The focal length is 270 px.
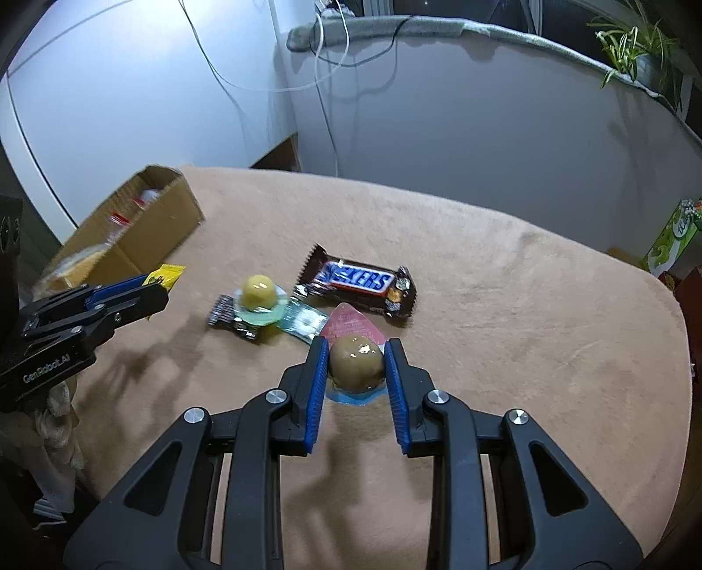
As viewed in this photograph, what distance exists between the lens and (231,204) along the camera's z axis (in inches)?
11.18

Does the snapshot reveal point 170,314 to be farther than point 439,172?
No

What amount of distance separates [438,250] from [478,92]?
46.1cm

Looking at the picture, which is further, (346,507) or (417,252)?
(417,252)

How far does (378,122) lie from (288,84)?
28.1 cm

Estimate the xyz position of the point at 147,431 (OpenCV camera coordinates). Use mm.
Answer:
(-157, 117, 134)

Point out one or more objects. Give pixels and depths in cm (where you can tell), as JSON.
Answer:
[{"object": "yellow jelly cup", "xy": [259, 292], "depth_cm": 18.2}, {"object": "brown jelly cup", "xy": [356, 364], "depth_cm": 11.1}, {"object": "tan cloth", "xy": [505, 316], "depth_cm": 17.0}, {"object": "clear mint packet", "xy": [305, 322]}, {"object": "small dark packet", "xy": [226, 314], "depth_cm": 18.7}]

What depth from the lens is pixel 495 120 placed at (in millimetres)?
451

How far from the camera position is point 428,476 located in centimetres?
11.6

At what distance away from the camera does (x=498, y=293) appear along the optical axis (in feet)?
0.595

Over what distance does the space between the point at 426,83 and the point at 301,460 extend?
651mm

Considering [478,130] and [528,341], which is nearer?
[528,341]

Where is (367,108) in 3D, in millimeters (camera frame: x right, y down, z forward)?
(35, -415, 573)

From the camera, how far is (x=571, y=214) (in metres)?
0.498

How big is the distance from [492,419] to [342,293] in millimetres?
128

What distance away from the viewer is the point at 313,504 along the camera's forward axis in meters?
0.111

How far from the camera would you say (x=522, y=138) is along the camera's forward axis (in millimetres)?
447

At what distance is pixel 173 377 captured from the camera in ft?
0.535
